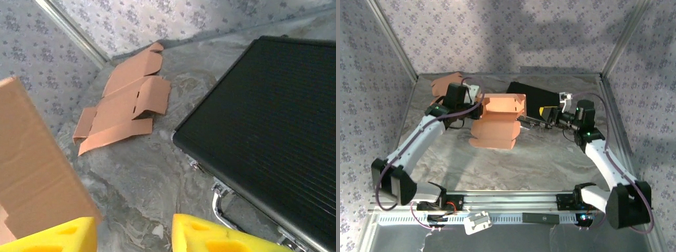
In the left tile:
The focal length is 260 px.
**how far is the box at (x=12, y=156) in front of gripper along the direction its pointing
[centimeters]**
About 4.6 cm along the axis.

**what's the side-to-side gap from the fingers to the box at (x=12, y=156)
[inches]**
For the box at (x=12, y=156): 2.5 in left.

